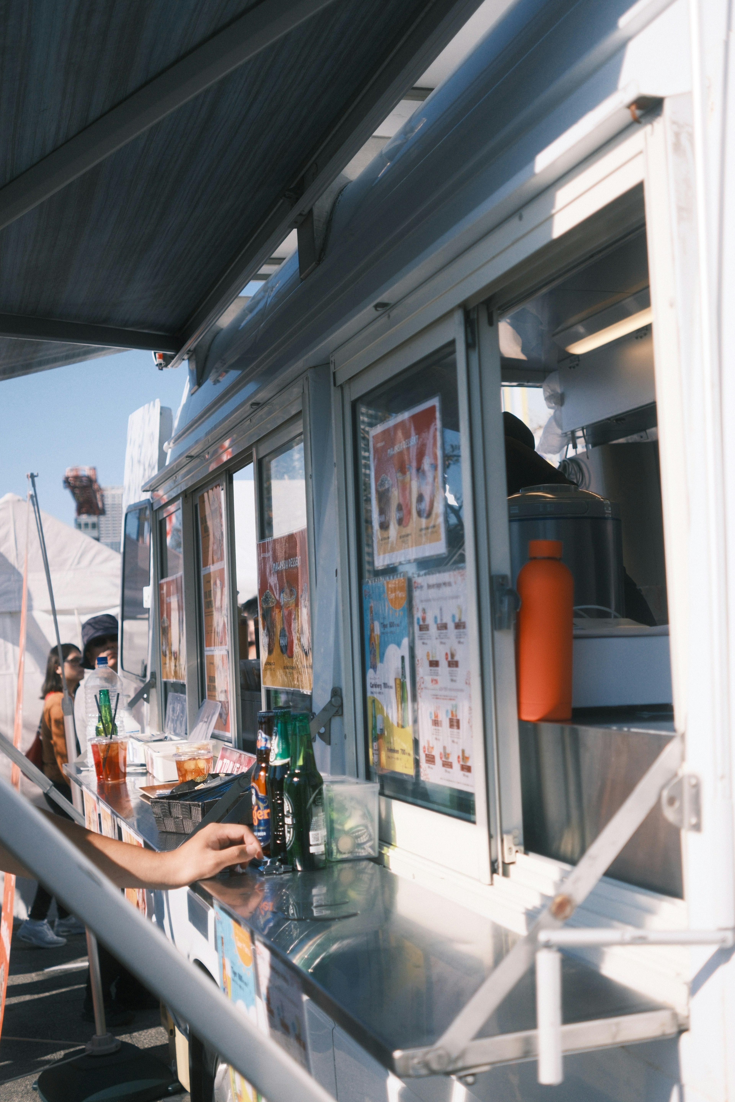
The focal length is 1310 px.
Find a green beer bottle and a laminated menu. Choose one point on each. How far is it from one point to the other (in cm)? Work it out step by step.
Green beer bottle: pixel (304, 803), depth ~ 199.3 cm
Laminated menu: pixel (444, 680), depth ~ 187.2 cm
Gap across the image ~ 28.7 cm
Depth gap = 199.3 - 187.2 = 12.1 cm
Straight-line distance = sqrt(gap across the image**2 + depth gap**2) = sqrt(28.7**2 + 12.1**2) = 31.1 cm
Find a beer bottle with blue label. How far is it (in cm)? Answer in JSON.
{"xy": [278, 780], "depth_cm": 200.7}
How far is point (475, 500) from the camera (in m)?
1.79
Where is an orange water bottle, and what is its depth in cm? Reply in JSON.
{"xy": [544, 635], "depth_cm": 171.3}
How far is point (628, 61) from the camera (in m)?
1.45
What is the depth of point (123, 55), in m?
1.74
